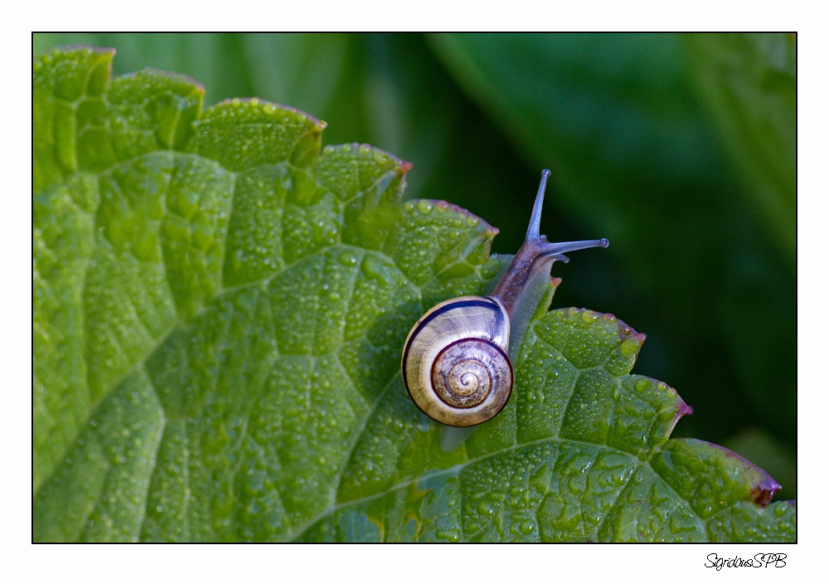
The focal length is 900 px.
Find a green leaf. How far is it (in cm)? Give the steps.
Position in the image: (305, 344)
Edges: (38, 228), (792, 536)
Apparent size = sqrt((792 - 38)**2 + (536 - 228)**2) = 814 px
Real size ~ 12.5 cm
Distance = focal length * real size / apparent size = 900 * 12.5 / 814 = 13.8 cm
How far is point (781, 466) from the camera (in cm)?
16.8
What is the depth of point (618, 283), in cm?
19.5
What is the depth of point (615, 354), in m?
0.14
